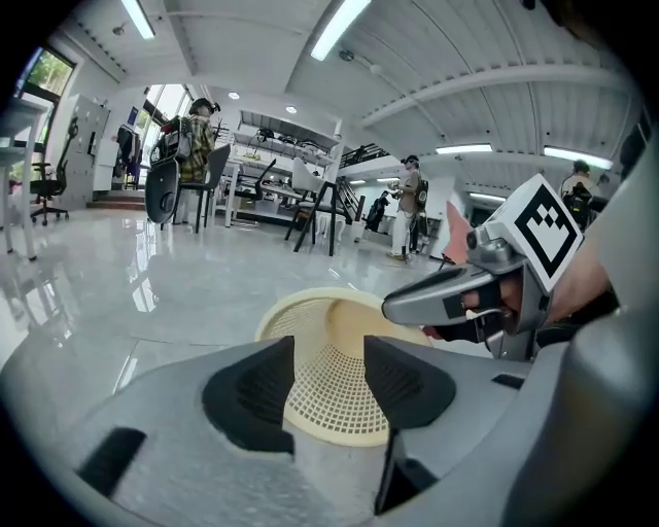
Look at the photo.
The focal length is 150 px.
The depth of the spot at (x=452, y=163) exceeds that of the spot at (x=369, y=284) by 2.29 meters.
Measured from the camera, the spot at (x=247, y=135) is 1.90 meters away.
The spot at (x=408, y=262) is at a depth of 2.28 meters.
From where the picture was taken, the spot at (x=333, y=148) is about 2.90 meters away.
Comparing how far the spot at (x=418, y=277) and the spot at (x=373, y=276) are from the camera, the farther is the spot at (x=418, y=277).
